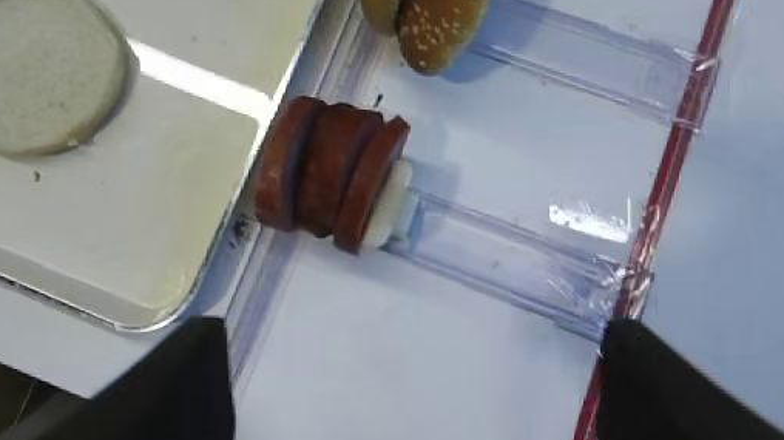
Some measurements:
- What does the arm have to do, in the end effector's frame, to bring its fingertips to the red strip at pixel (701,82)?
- Right: 0.148 m, down: 0.028 m, forward: 0.277 m.
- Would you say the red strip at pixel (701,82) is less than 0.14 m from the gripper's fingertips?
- No.
